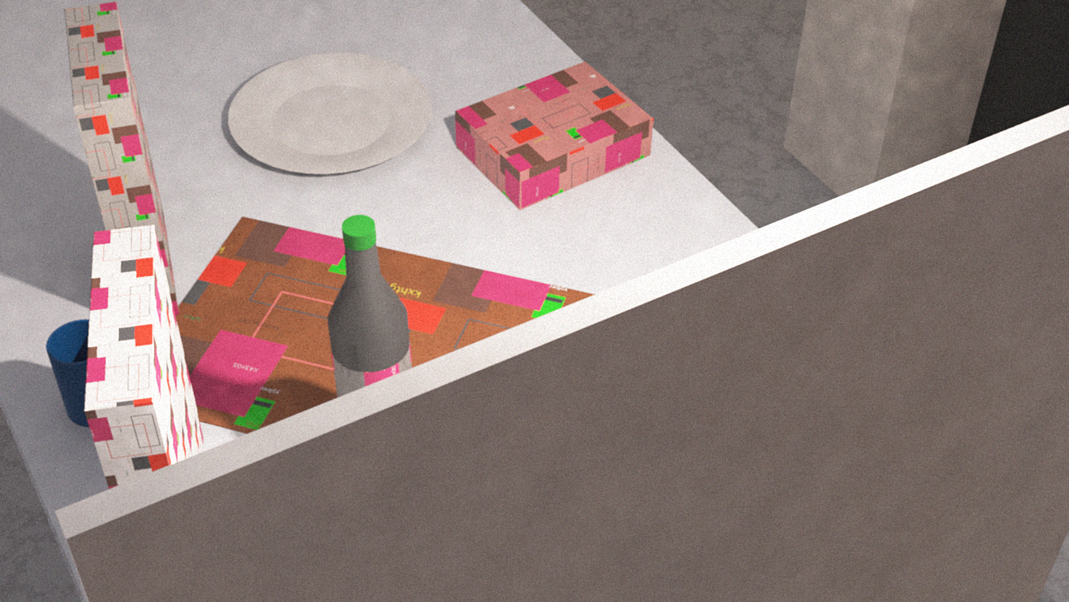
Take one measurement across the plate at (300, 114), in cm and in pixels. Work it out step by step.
Physical span ≈ 26.4 cm
Edges: (228, 121), (430, 104)
Apparent span = √((430 − 228)² + (121 − 104)²) = 203 px
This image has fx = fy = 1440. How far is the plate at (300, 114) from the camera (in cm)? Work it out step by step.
Depth = focal length × physical span ÷ apparent span = 1440 × 26.4 ÷ 203 = 187.3 cm
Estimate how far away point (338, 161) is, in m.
1.815
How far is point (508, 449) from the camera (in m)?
0.864
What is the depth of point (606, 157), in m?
1.799
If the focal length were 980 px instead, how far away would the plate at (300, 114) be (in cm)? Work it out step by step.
Depth = focal length × physical span ÷ apparent span = 980 × 26.4 ÷ 203 = 127.4 cm
